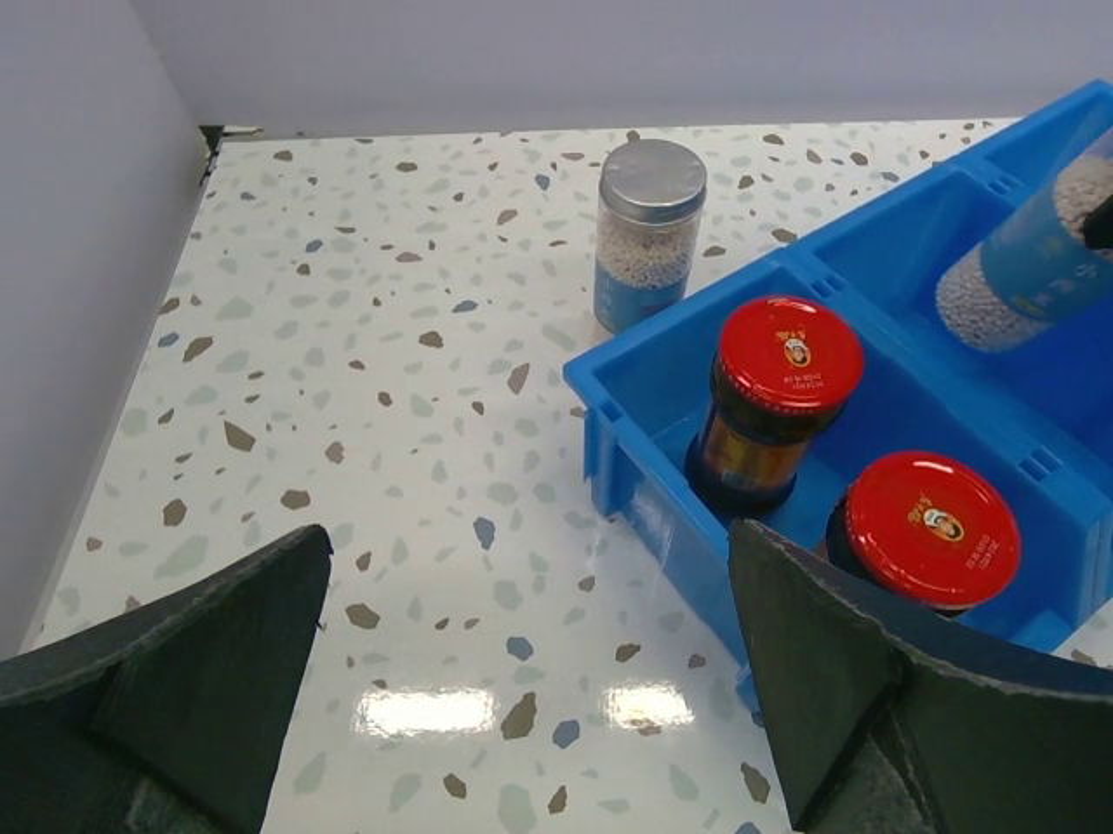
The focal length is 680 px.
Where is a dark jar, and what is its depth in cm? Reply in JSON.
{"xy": [786, 369], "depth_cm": 30.6}
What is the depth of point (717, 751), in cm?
34.8
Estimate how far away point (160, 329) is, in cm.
50.3
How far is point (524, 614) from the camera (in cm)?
38.8
